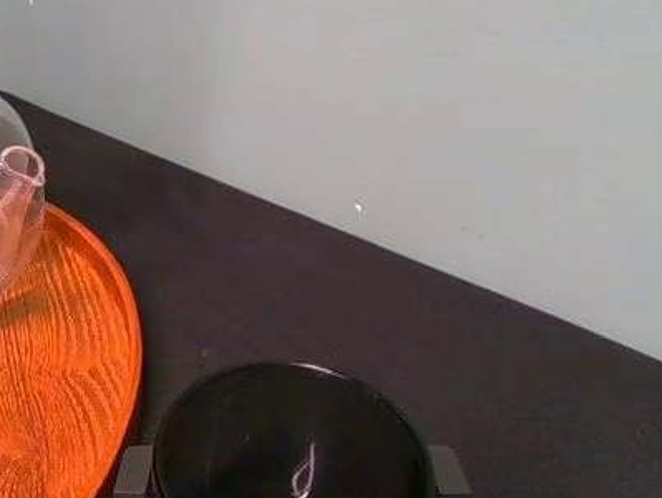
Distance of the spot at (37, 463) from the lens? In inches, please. 8.0 inches
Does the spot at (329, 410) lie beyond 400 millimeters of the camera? no
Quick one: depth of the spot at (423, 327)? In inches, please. 12.2 inches
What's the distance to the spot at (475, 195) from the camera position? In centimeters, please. 33.6 centimeters
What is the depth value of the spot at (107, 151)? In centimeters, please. 44.6 centimeters
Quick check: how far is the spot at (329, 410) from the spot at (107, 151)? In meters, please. 0.323 meters
